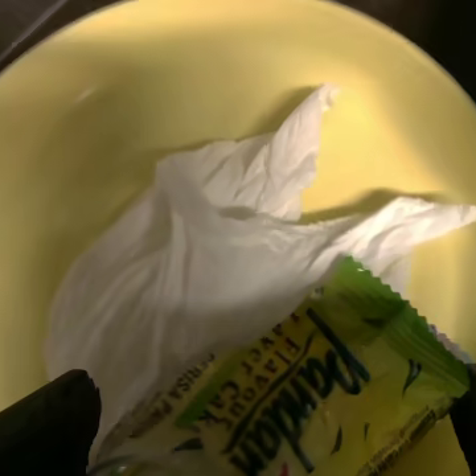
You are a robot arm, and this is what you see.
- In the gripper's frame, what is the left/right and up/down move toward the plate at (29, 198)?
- left: 8.5 cm, up: 1.8 cm
